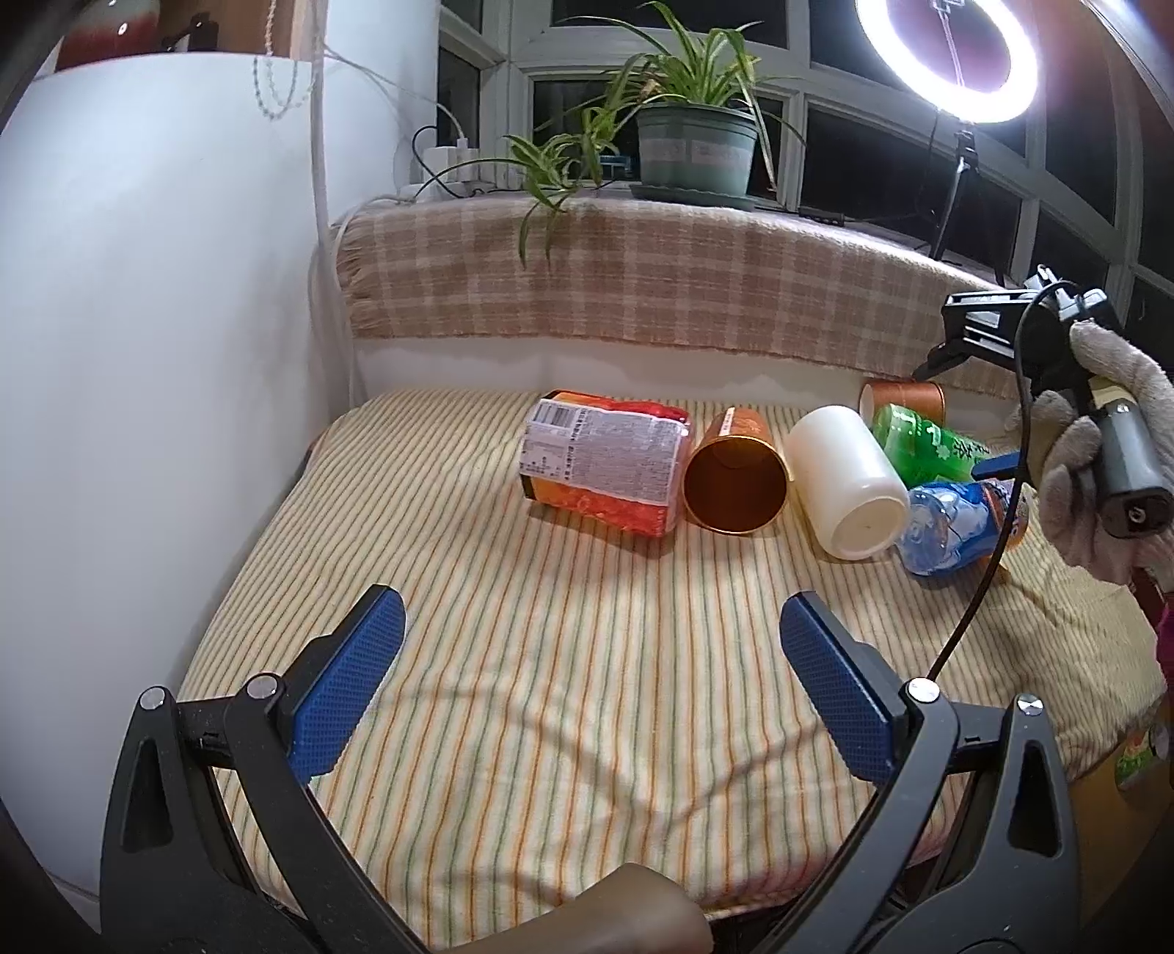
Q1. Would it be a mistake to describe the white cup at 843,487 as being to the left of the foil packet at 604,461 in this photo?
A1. yes

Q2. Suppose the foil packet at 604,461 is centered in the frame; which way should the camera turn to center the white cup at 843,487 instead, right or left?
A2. right

